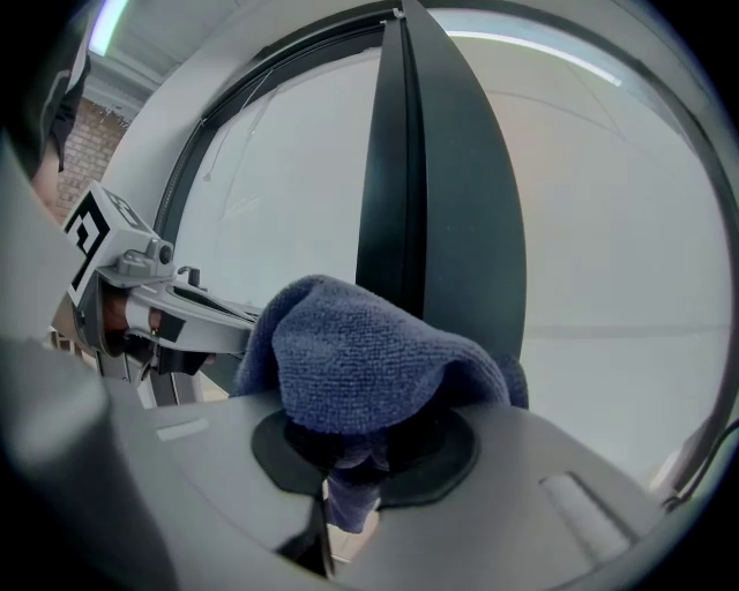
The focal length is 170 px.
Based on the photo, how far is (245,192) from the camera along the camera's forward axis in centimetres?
29.8

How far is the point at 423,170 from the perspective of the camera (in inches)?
4.24

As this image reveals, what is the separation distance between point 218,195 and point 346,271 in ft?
1.49

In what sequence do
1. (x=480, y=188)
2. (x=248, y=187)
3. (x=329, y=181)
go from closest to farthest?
(x=480, y=188), (x=329, y=181), (x=248, y=187)

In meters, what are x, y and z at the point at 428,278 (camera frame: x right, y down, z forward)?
(0.036, -0.008, 0.103)

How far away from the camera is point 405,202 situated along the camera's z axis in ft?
0.36

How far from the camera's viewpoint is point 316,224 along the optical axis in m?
0.23

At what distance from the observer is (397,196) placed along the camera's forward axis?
0.11m

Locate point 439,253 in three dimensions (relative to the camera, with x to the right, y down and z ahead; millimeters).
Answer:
(43, -24, 102)

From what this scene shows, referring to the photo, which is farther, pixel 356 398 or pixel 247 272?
pixel 247 272

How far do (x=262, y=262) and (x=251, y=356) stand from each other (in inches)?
9.25

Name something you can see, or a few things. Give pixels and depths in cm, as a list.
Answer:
- cloth (358,358): 6.0 cm

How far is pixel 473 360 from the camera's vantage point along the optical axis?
0.210ft

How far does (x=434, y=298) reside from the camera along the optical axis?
102 millimetres

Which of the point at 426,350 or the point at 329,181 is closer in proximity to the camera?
the point at 426,350

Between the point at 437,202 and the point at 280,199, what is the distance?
10.76 inches

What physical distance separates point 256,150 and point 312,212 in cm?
29.6

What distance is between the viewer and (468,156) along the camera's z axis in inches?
3.91
